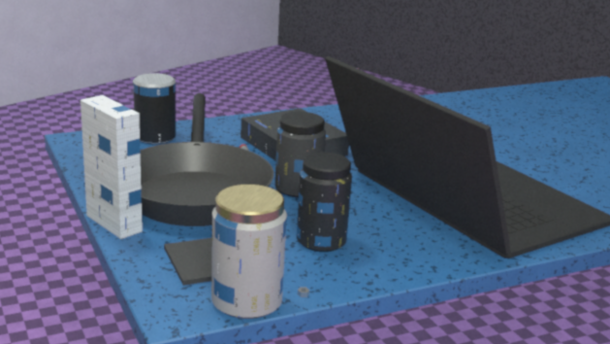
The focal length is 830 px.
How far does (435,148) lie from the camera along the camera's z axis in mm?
1144

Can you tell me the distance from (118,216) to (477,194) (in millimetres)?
485

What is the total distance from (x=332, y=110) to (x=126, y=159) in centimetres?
66.2

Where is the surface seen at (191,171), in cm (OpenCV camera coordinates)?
(-18.5, -0.1, 135.0)

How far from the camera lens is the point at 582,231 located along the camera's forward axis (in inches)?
48.09

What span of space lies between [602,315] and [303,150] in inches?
66.34

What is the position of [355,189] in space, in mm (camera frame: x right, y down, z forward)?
(80, 29, 1329)

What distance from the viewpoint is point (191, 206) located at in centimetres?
114.3

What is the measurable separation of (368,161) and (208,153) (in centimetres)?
26.1

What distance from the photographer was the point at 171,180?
1314mm

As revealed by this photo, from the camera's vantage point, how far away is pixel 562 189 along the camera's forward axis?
4.515ft

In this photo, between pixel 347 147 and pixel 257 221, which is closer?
pixel 257 221

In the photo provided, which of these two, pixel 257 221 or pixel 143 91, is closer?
pixel 257 221

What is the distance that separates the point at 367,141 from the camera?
4.295 ft

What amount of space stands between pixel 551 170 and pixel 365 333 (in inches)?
43.31

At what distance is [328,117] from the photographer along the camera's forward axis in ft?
5.387

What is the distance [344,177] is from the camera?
43.22 inches

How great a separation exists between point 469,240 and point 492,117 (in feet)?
1.851

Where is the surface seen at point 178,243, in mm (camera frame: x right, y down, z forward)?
(-171, 96, 1118)

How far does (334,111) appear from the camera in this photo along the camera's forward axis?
1676mm
